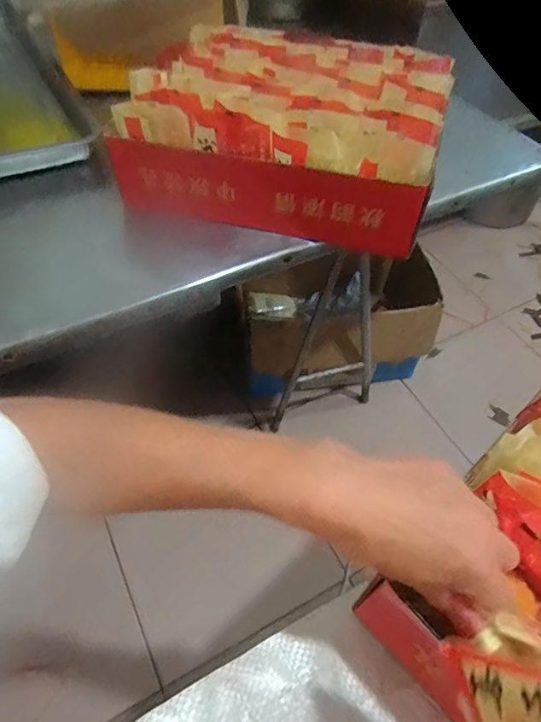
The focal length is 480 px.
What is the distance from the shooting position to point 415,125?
57.4cm

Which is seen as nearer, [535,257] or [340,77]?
[340,77]

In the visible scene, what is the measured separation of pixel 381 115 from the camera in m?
0.584

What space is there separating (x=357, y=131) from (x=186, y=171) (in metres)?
0.214

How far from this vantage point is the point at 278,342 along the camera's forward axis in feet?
3.702

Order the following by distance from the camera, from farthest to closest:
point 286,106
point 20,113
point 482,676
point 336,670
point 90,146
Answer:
point 20,113 > point 90,146 > point 286,106 > point 336,670 > point 482,676

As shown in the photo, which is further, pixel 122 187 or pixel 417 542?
pixel 122 187

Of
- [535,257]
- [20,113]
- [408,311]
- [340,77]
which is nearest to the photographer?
[340,77]

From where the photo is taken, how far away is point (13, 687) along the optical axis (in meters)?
0.857

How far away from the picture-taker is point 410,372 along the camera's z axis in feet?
4.395

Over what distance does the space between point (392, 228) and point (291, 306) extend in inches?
32.02

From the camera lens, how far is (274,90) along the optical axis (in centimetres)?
62.6

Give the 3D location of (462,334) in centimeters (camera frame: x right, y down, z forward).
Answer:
(58.2, -7.9, 146.5)

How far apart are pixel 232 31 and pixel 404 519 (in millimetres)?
793

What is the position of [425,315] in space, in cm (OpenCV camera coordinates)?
(35.5, -10.5, 111.1)

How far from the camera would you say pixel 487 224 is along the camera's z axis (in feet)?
5.830

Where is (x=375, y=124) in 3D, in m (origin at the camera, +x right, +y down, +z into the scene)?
(0.125, -0.281, 0.574)

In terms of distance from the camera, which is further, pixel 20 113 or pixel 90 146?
pixel 20 113

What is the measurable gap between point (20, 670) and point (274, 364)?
747 millimetres

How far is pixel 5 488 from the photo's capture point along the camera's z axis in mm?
224

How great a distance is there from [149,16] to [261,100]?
0.304 meters

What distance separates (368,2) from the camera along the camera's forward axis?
3.824ft

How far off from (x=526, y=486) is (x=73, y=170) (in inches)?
28.67
